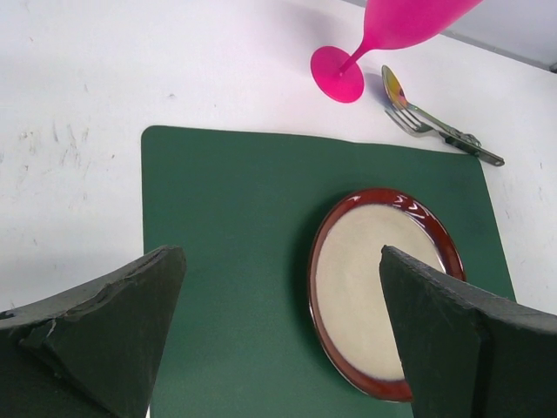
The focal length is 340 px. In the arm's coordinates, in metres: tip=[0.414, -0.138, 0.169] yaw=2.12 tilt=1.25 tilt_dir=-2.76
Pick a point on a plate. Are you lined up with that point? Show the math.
Plate: at (370, 219)
Spot straight below the gripper: (200, 287)
Offset right in the picture ≈ 0.166 m
Offset up in the picture ≈ 0.078 m
Picture right, in the arm's axes = (cos(yaw), sin(yaw)) = (cos(2.12), sin(2.12)) = (-0.522, 0.853)
Picture up, in the arm's axes = (-sin(yaw), cos(yaw)) = (-0.853, -0.522)
Move = offset right · picture right + offset up · picture up = 0.166 · (-0.522, 0.853) + 0.078 · (-0.853, -0.522) = (-0.153, 0.101) m
Target = tip + move = (0.414, -0.138) + (-0.153, 0.101) = (0.261, -0.037) m
Distance to move = √((-0.153)² + 0.101²) = 0.183 m
Lined up (within 0.02 m)? 0.183 ≥ 0.02, so no
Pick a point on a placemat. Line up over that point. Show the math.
Placemat: at (244, 199)
Spot straight below the gripper: (200, 287)
Offset right in the picture ≈ 0.033 m
Offset up in the picture ≈ 0.081 m
Picture right, in the arm's axes = (cos(yaw), sin(yaw)) = (cos(2.12), sin(2.12)) = (-0.522, 0.853)
Picture up, in the arm's axes = (-sin(yaw), cos(yaw)) = (-0.853, -0.522)
Move = offset right · picture right + offset up · picture up = 0.033 · (-0.522, 0.853) + 0.081 · (-0.853, -0.522) = (-0.086, -0.014) m
Target = tip + move = (0.414, -0.138) + (-0.086, -0.014) = (0.328, -0.152) m
Distance to move = √((-0.086)² + (-0.014)²) = 0.087 m
Already lined up (within 0.02 m)? 0.087 ≥ 0.02, so no
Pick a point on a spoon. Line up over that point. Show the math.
Spoon: at (393, 87)
Spot straight below the gripper: (200, 287)
Offset right in the picture ≈ 0.210 m
Offset up in the picture ≈ 0.251 m
Picture right, in the arm's axes = (cos(yaw), sin(yaw)) = (cos(2.12), sin(2.12)) = (-0.522, 0.853)
Picture up, in the arm's axes = (-sin(yaw), cos(yaw)) = (-0.853, -0.522)
Move = offset right · picture right + offset up · picture up = 0.210 · (-0.522, 0.853) + 0.251 · (-0.853, -0.522) = (-0.324, 0.048) m
Target = tip + move = (0.414, -0.138) + (-0.324, 0.048) = (0.090, -0.090) m
Distance to move = √((-0.324)² + 0.048²) = 0.328 m
Already lined up (within 0.02 m)? 0.328 ≥ 0.02, so no
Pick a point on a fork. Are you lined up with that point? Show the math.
Fork: at (416, 128)
Spot straight below the gripper: (200, 287)
Offset right in the picture ≈ 0.253 m
Offset up in the picture ≈ 0.212 m
Picture right, in the arm's axes = (cos(yaw), sin(yaw)) = (cos(2.12), sin(2.12)) = (-0.522, 0.853)
Picture up, in the arm's axes = (-sin(yaw), cos(yaw)) = (-0.853, -0.522)
Move = offset right · picture right + offset up · picture up = 0.253 · (-0.522, 0.853) + 0.212 · (-0.853, -0.522) = (-0.313, 0.105) m
Target = tip + move = (0.414, -0.138) + (-0.313, 0.105) = (0.101, -0.033) m
Distance to move = √((-0.313)² + 0.105²) = 0.330 m
Lined up (within 0.02 m)? 0.330 ≥ 0.02, so no
